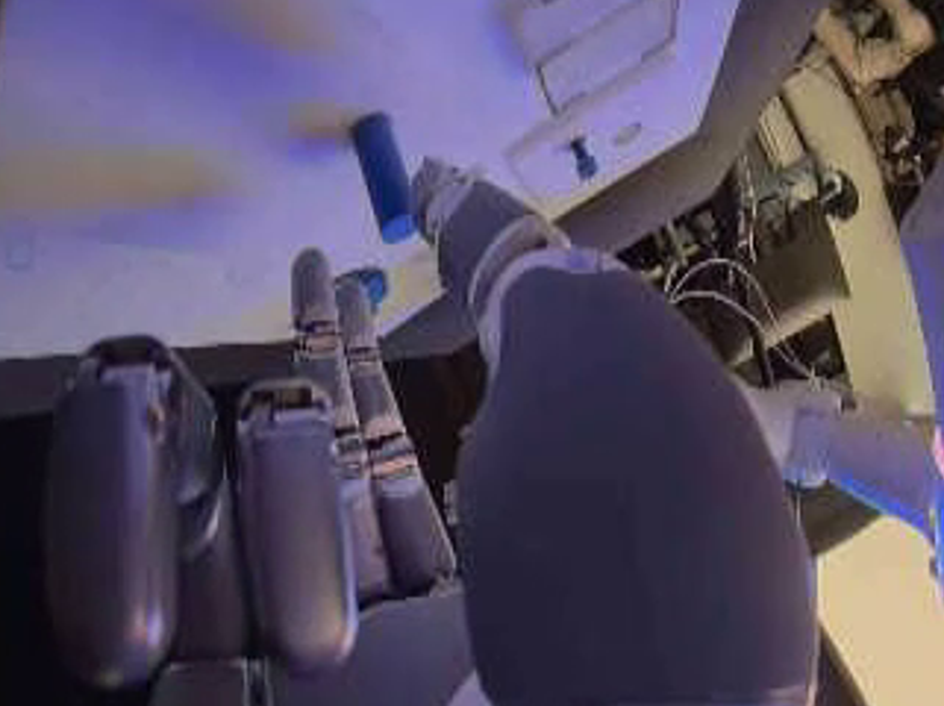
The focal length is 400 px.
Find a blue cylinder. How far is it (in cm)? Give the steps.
Pixel: (374, 142)
Endpoints: (367, 115), (403, 236)
Size in pixels = √((403 − 367)² + (236 − 115)²) = 126 px
Actual size ≈ 4.4 cm
Depth = focal length × actual size / size in pixels = 400 × 4.4 / 126 = 14.0 cm
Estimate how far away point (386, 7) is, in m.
0.109
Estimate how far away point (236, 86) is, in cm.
10.6
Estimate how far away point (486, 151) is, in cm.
21.6
